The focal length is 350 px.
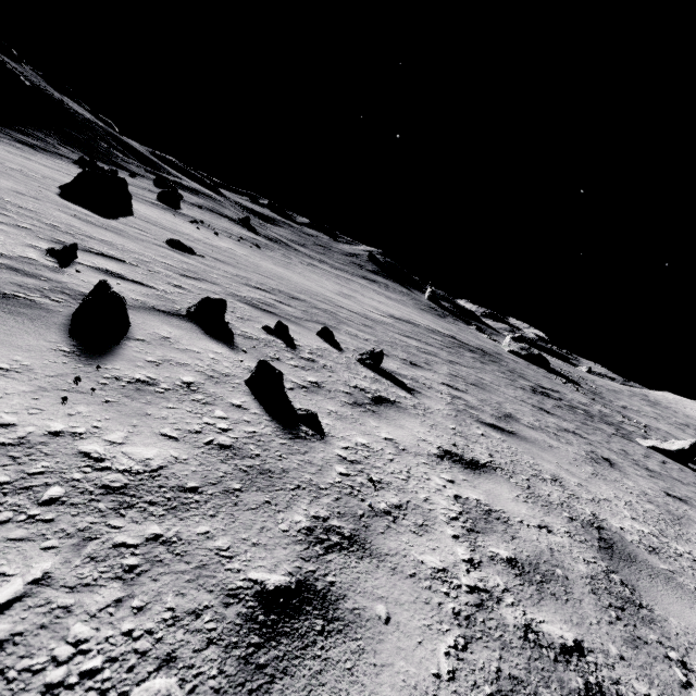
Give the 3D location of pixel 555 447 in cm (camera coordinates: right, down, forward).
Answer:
(334, 161, 561)

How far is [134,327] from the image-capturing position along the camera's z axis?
264cm

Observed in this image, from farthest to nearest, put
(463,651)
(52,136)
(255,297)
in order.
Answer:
(52,136) → (255,297) → (463,651)

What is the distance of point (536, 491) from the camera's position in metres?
3.07

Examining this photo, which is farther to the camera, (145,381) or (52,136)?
(52,136)

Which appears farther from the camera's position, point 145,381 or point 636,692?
point 145,381

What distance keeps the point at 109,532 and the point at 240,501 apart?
448 mm

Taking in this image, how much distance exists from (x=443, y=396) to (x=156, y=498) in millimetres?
4890

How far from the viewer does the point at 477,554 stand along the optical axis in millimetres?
1715

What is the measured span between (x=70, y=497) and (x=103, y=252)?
4.80 m

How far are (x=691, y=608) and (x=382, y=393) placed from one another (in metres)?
2.78

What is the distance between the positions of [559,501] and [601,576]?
108 centimetres

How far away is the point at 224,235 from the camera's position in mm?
24188

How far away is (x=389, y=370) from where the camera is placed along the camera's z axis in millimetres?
5703

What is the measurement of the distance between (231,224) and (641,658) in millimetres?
43383

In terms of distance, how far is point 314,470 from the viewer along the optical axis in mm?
1813

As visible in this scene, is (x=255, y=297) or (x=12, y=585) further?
(x=255, y=297)

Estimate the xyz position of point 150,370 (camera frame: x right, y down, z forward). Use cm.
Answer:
(-120, 14, 211)

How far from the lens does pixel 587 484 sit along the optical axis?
416 centimetres

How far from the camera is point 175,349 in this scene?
102 inches

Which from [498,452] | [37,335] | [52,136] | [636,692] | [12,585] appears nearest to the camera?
[12,585]

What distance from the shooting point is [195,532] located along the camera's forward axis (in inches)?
44.9

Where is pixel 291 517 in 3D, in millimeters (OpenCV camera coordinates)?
(-226, 681, 1401)
